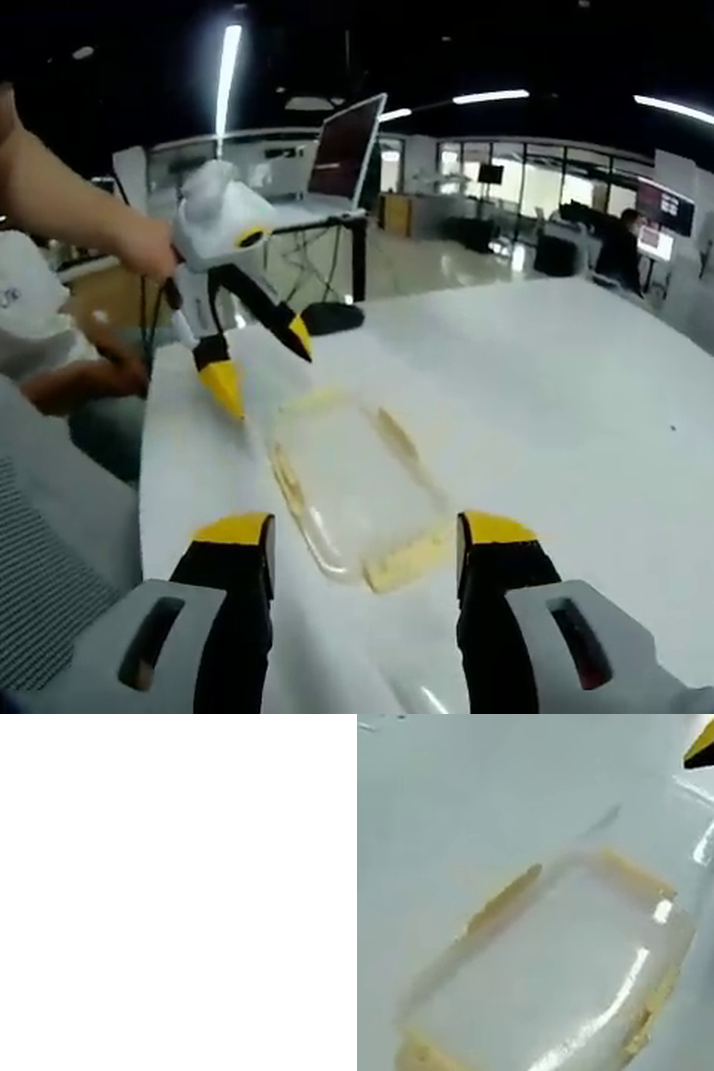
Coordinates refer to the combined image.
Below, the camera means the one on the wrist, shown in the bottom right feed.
Question: I need to know: is the spot at column 618, row 784 over 200 mm from the camera?
(a) No (b) Yes
Answer: b

Question: Estimate how far from the lens the spot at column 436, row 736 is.
(a) 235 mm (b) 416 mm
Answer: b

Question: I want to know how far the spot at column 646, row 983 is from the spot at column 555, row 930.
(a) 37 mm (b) 112 mm (c) 64 mm
Answer: c

Question: For this image, determine the depth of the spot at column 608, row 1044.
(a) 89 mm (b) 337 mm (c) 173 mm
Answer: c

Question: Camera-to-spot at column 646, row 983 range?
(a) 101 mm (b) 203 mm (c) 821 mm (d) 408 mm
Answer: b

Question: Camera-wise, the spot at column 387, row 831 or the spot at column 555, row 930, which is closer?
(a) the spot at column 555, row 930 (b) the spot at column 387, row 831
Answer: a

